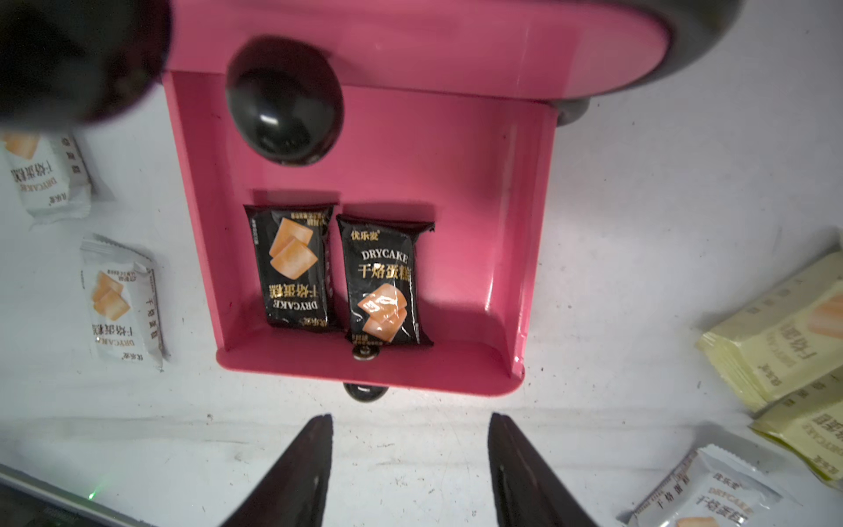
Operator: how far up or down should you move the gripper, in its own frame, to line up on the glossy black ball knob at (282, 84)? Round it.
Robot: Up by 0.09 meters.
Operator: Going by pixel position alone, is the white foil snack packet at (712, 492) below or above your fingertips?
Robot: Below.
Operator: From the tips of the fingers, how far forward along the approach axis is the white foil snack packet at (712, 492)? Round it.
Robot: 0.05 meters.
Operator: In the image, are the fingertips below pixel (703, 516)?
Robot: No.
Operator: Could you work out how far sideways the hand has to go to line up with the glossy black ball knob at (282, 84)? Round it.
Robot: Left by 0.04 meters.
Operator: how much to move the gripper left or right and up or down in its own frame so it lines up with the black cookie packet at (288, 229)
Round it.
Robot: Left by 0.07 meters, then up by 0.03 meters.
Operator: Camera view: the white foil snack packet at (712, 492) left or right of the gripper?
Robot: Right.
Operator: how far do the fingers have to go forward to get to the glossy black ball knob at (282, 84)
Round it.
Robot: 0.03 meters.
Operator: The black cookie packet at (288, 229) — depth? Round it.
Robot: 0.17 meters.
